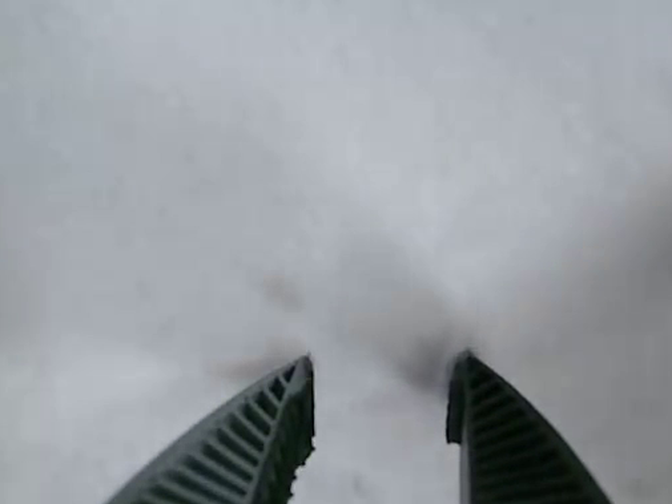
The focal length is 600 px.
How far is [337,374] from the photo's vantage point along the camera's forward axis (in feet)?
0.477

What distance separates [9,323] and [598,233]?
0.457ft

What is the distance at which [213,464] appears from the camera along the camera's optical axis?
97 millimetres

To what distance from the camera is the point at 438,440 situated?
14.9 cm

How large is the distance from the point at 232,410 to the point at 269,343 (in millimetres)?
37

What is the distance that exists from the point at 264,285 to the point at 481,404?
0.057 meters

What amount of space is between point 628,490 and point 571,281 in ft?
0.180

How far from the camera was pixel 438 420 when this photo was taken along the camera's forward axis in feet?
0.483

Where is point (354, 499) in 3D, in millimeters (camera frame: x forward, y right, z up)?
(157, 5, -64)

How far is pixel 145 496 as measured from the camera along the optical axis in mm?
90

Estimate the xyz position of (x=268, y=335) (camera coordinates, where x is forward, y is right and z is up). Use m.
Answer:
(0.145, -0.016, -0.020)

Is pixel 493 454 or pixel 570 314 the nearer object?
pixel 493 454

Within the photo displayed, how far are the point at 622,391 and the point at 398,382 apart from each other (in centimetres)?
5.1

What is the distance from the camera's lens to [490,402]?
0.109 m

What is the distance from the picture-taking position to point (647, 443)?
0.141 metres

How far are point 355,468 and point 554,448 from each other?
0.068 m

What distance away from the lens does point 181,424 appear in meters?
0.154

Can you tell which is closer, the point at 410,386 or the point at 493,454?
the point at 493,454

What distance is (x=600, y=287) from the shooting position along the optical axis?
0.134m

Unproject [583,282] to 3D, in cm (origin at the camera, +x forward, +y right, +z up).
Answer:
(13.4, 5.4, -0.7)
